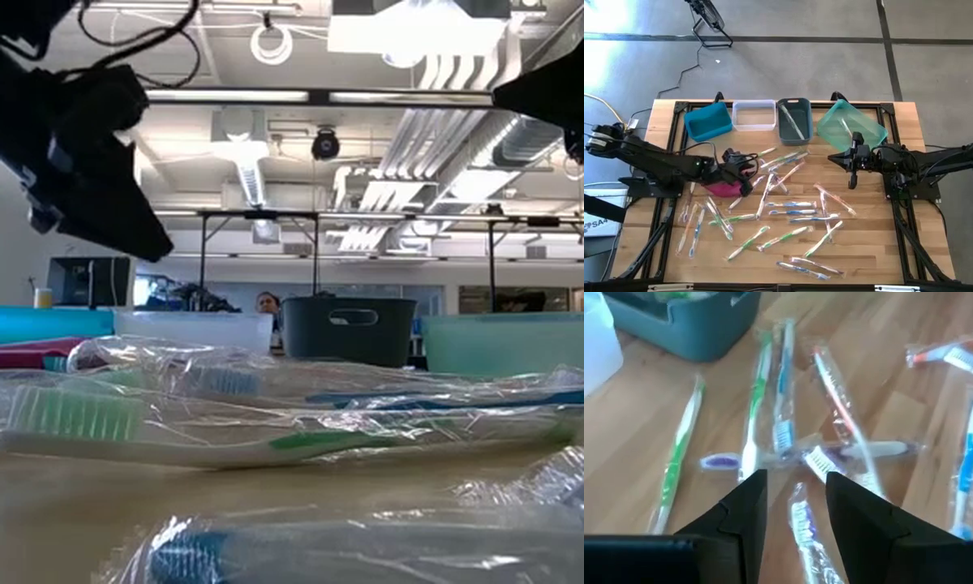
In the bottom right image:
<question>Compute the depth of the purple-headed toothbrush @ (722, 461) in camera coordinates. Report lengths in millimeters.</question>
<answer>206</answer>
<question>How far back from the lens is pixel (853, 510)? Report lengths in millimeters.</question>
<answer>76</answer>
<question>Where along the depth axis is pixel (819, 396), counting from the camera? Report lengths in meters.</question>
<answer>0.263</answer>
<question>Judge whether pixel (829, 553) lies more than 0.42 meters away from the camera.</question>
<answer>no</answer>
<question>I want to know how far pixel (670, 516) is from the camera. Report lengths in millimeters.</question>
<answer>193</answer>
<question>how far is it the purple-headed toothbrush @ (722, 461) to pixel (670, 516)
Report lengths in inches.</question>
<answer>2.2</answer>
